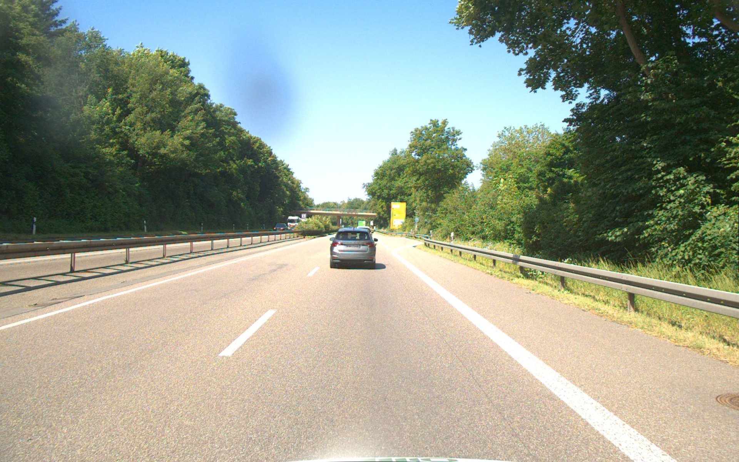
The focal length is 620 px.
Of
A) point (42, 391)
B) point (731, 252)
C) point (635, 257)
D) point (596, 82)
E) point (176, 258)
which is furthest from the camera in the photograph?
point (176, 258)

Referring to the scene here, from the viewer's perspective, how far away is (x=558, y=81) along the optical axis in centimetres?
2135

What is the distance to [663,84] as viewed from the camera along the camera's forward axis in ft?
47.6

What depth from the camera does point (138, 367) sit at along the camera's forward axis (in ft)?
21.7

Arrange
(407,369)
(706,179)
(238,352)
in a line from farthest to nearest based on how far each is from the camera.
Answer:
(706,179), (238,352), (407,369)

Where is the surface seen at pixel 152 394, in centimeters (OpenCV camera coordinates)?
(-204, 147, 571)

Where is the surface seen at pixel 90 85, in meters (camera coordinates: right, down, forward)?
(-31.27, -14.84, 68.12)

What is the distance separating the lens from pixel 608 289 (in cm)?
1380

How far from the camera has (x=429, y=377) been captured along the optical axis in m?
6.55

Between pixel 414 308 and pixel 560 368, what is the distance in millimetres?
5173

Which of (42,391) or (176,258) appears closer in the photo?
(42,391)

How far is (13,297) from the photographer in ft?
40.5

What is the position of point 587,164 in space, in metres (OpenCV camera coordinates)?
(5.98, -1.67, 17.50)

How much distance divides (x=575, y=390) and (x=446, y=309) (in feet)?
19.5

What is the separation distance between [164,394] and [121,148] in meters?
70.1

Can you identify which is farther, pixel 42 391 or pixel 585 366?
pixel 585 366

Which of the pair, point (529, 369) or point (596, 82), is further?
point (596, 82)

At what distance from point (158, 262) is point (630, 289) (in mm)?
17165

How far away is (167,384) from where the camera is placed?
6.09 m

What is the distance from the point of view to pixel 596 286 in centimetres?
1459

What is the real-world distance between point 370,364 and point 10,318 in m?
6.49

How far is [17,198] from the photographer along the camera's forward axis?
42.7 metres

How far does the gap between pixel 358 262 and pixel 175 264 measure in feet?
22.9
